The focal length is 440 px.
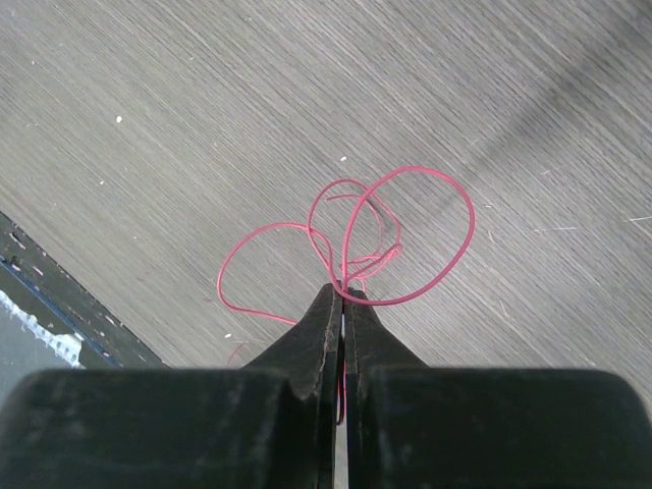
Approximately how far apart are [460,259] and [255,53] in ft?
0.558

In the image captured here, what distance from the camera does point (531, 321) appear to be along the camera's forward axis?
0.255 metres

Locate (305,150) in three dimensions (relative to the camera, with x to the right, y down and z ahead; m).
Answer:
(-0.012, -0.057, 0.270)

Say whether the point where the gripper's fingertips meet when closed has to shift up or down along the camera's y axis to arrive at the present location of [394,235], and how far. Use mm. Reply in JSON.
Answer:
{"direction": "up", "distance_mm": 23}

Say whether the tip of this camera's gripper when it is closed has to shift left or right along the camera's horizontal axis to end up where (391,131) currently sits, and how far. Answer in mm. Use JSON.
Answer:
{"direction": "right", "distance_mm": 31}

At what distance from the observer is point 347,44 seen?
0.232 m

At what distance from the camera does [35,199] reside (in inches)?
15.94

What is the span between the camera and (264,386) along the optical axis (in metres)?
0.036

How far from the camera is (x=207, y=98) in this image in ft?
0.931

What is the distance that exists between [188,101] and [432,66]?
0.159 metres

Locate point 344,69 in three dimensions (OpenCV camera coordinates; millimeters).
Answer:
(11, -95, 239)

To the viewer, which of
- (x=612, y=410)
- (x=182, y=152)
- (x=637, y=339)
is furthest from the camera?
(x=182, y=152)

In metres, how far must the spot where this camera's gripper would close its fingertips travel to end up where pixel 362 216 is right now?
0.130

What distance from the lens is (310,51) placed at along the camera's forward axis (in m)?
0.243

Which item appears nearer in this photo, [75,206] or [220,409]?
[220,409]

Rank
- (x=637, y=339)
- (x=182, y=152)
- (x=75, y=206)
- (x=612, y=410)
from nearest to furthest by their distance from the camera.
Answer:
(x=612, y=410), (x=637, y=339), (x=182, y=152), (x=75, y=206)

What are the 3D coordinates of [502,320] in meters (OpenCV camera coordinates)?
(0.108, 0.046, 0.263)

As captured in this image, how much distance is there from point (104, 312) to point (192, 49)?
28.1cm

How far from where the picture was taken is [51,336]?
1.630 ft

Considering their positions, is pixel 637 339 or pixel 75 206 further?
pixel 75 206

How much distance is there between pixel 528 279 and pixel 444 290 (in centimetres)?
5.0

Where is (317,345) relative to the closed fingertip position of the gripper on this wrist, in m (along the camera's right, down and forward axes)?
(-0.008, 0.004, -0.057)

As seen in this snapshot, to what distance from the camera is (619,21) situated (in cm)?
18.0

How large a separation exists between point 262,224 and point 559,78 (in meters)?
0.199

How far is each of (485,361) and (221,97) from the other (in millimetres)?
238

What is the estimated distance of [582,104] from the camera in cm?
19.8

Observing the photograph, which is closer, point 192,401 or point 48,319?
point 192,401
